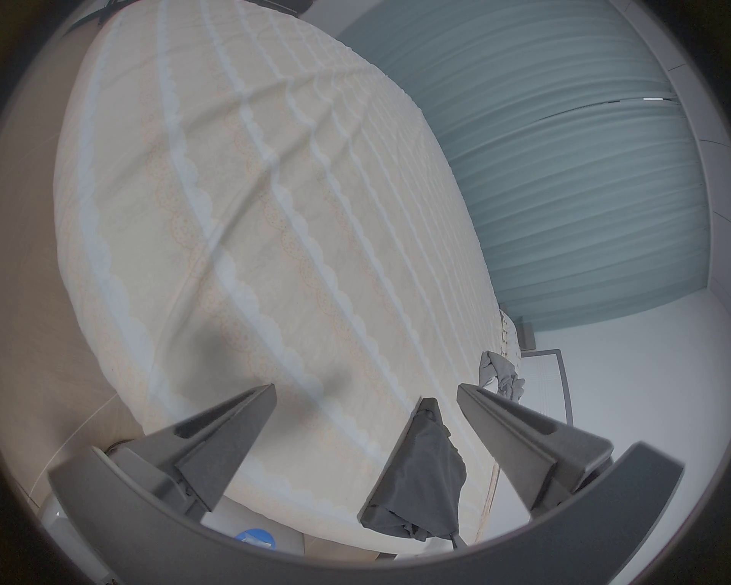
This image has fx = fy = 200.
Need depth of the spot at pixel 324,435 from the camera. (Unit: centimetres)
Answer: 14.3 centimetres, roughly.
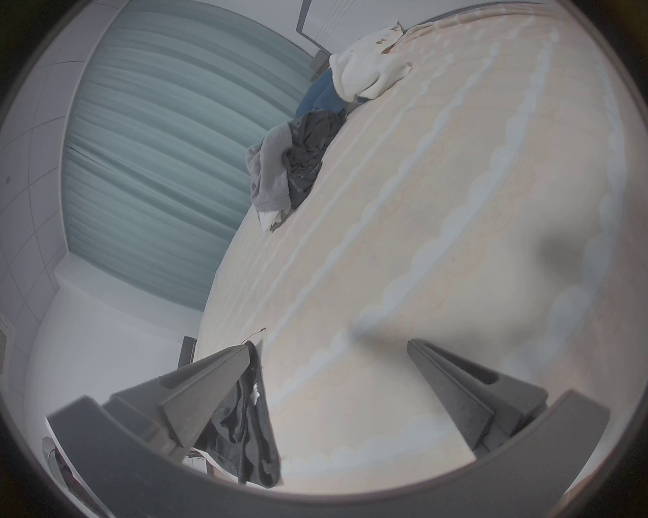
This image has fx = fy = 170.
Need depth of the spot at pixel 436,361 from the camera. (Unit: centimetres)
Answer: 6.1 centimetres, roughly.
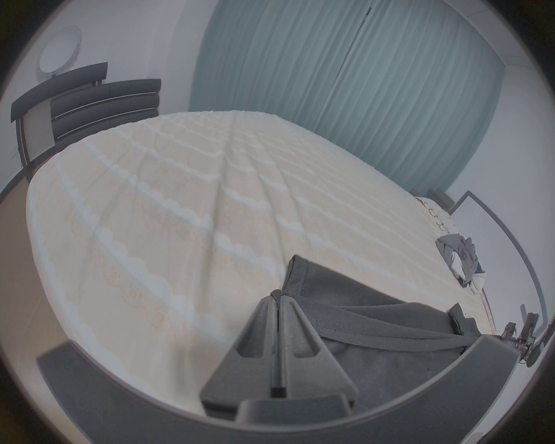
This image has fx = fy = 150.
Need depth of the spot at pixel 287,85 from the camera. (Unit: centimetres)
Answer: 115.7 centimetres, roughly.
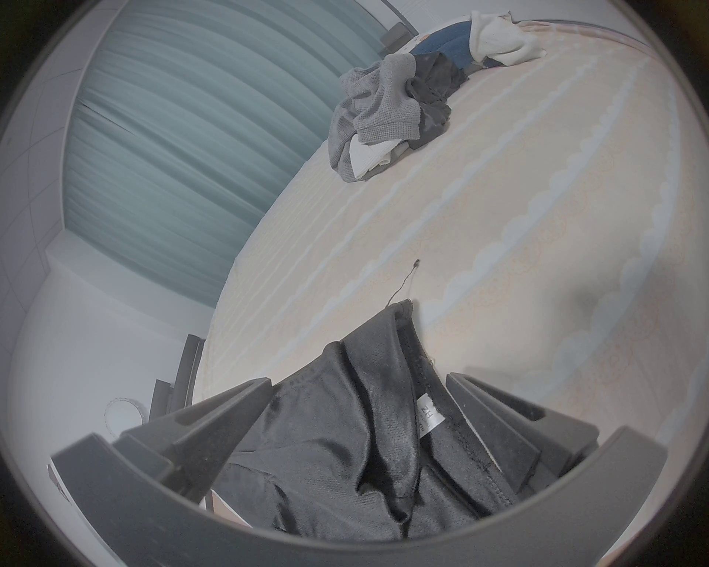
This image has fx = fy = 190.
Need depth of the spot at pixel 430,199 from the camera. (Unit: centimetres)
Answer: 17.1 centimetres, roughly.
